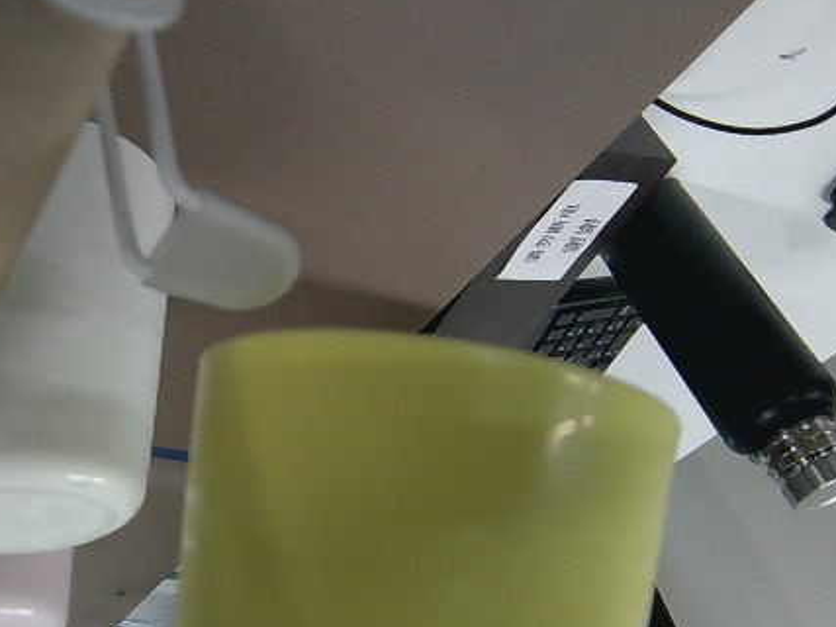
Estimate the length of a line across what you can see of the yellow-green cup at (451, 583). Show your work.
Physical size ≈ 7.0 cm
Opposite edges: (182, 561), (650, 601)
Size in pixels = √((650 - 182)² + (601 - 561)²) = 470 px
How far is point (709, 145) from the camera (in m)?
0.607
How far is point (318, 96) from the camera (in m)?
0.337
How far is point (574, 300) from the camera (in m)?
0.675
